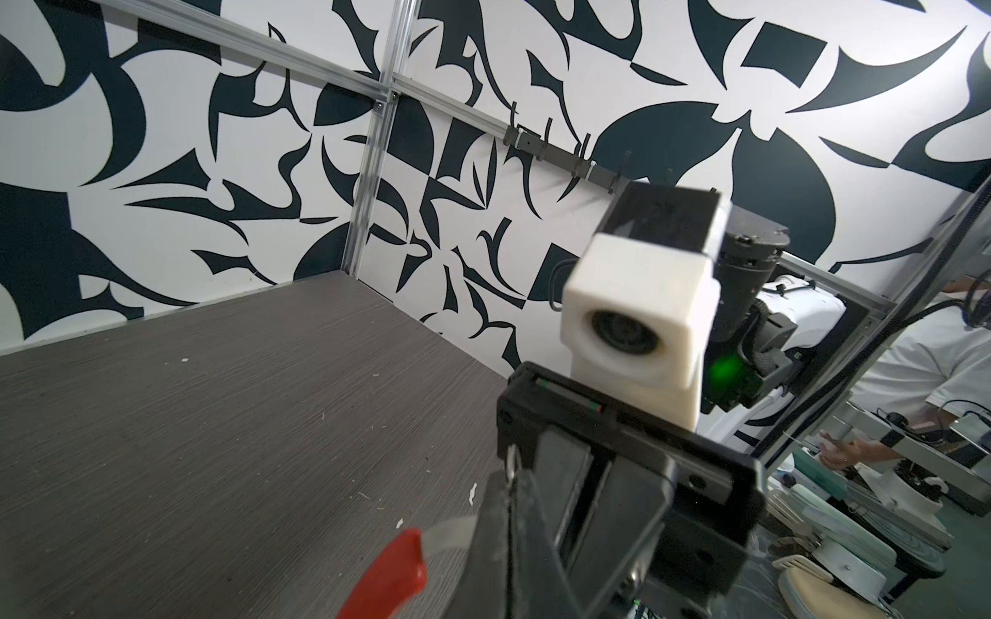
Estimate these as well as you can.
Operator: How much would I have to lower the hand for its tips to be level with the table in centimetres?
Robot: 35.9 centimetres
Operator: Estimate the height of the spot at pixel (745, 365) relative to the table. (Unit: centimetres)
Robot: 37.7 centimetres
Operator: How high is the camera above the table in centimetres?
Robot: 43.7 centimetres
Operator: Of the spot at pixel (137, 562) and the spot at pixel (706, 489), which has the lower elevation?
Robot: the spot at pixel (137, 562)
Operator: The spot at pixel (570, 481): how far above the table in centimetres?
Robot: 35.1 centimetres
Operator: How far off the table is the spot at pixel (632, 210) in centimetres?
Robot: 43.3 centimetres
